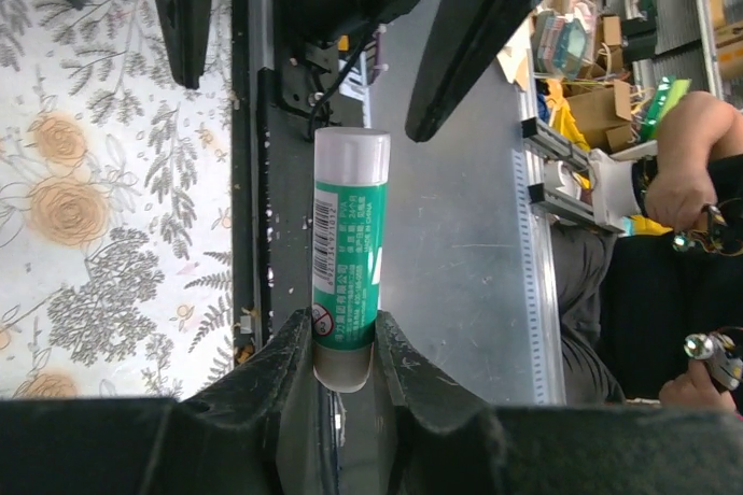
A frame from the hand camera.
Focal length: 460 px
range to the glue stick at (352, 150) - 11.2cm
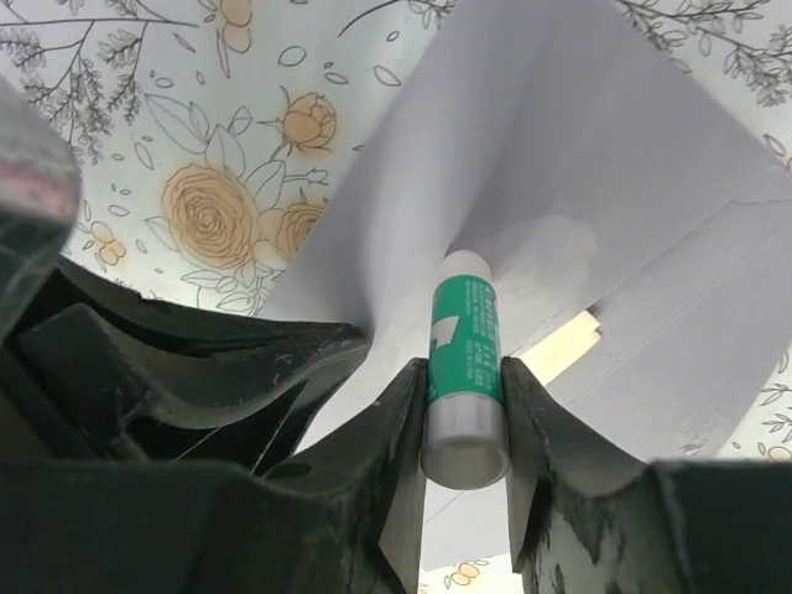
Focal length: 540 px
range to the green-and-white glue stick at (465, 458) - 11.5cm
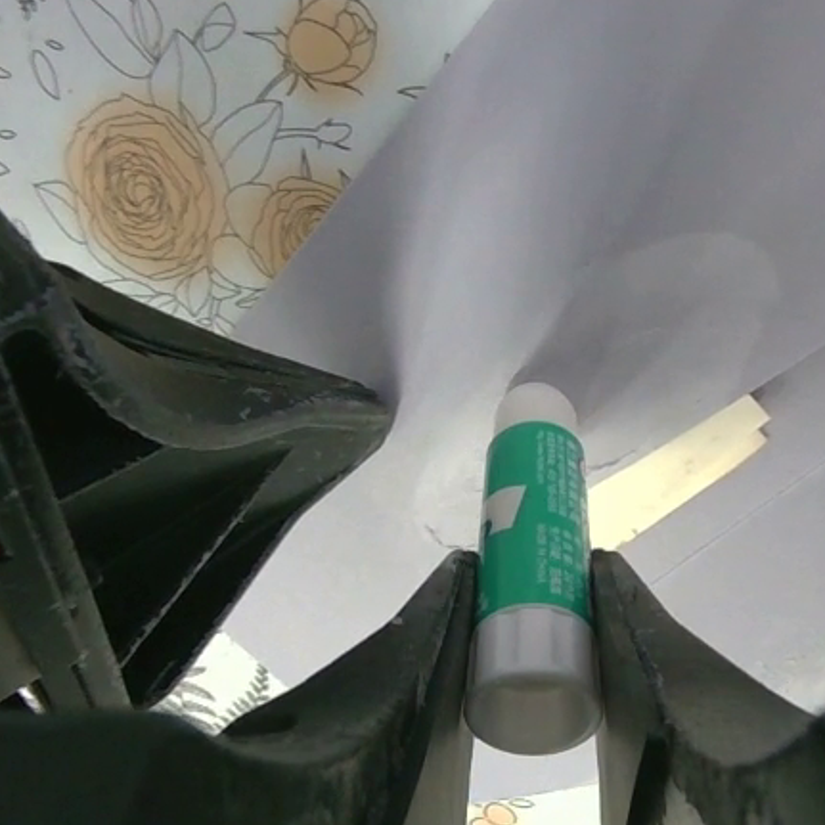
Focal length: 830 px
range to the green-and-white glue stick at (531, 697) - 11.4cm
